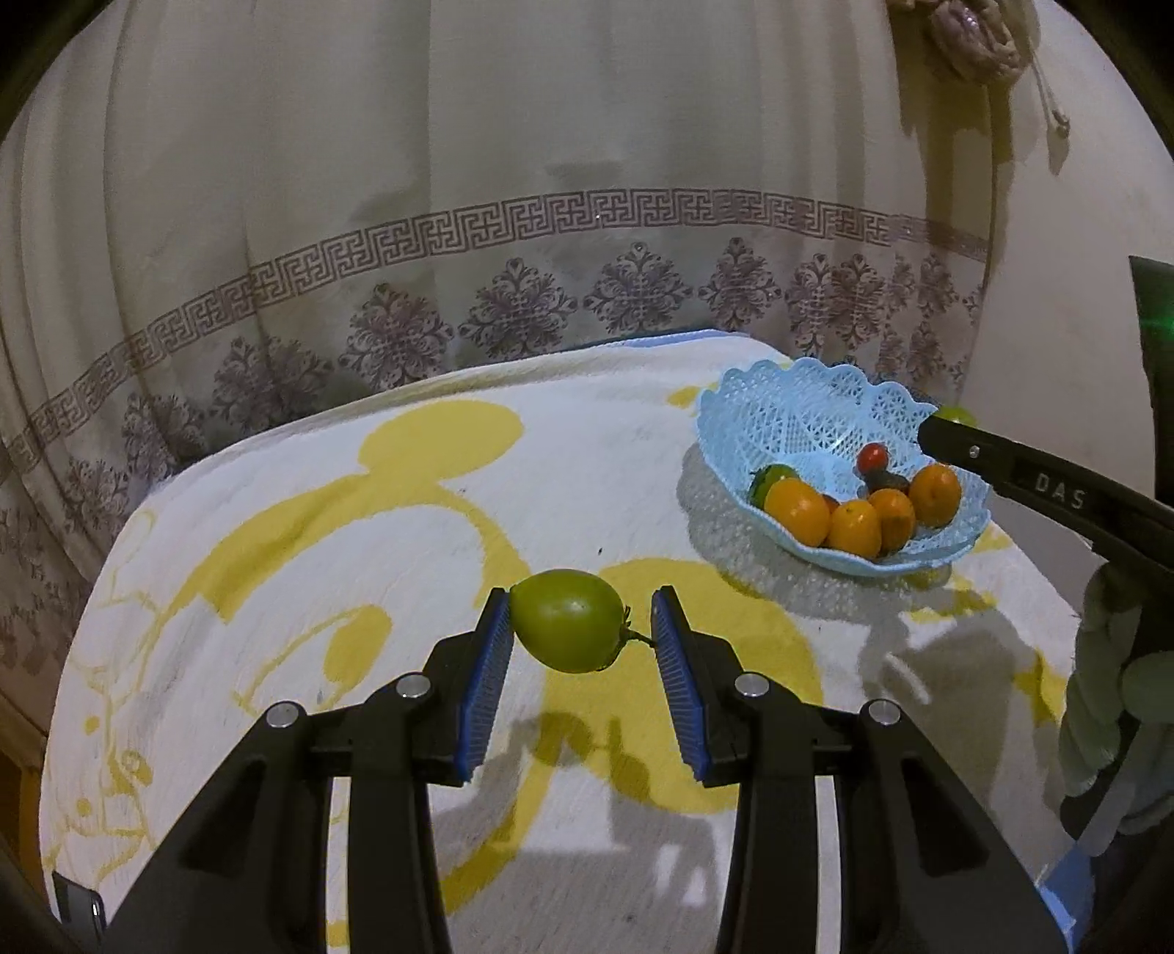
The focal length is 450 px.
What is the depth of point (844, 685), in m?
0.18
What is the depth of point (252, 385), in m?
0.43
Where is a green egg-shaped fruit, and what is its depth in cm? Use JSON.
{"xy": [564, 614], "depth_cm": 10.7}
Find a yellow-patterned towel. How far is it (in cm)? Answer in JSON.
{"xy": [307, 564], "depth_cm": 27.5}
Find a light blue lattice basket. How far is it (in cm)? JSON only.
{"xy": [808, 415], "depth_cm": 33.5}
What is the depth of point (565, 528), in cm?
29.5
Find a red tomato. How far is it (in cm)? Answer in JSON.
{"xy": [874, 455], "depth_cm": 28.5}
